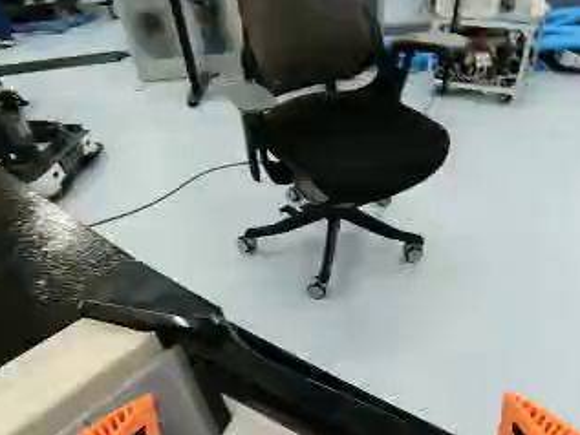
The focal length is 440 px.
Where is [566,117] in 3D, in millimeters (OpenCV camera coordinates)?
(1553, -554, 2487)

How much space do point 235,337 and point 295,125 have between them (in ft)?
3.979

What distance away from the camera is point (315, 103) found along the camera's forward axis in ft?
5.102

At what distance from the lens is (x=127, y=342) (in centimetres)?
26.3

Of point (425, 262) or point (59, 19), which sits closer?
point (425, 262)

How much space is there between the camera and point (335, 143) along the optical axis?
4.293 feet

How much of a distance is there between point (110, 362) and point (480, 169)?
6.934 feet

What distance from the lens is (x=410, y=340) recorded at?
4.069 ft

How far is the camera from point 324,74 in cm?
146.8

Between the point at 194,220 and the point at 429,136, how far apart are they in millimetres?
1046

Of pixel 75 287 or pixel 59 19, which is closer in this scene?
pixel 75 287

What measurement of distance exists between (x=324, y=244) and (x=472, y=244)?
0.558 metres

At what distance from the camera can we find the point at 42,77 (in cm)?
396.6

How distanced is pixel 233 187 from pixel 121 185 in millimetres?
558

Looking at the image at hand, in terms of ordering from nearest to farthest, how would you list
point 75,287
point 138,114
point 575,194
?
1. point 75,287
2. point 575,194
3. point 138,114

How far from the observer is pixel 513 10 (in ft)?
8.918

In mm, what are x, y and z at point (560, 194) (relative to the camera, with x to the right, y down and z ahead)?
(1160, -99, 1838)

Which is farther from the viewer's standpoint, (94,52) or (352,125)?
(94,52)

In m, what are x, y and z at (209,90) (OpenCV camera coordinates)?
(-0.539, -0.842, 3.326)

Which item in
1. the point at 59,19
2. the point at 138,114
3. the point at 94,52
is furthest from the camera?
the point at 59,19

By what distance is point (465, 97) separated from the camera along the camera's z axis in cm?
284.4

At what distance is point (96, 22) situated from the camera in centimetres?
529.7

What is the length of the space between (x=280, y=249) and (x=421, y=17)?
2.702 meters
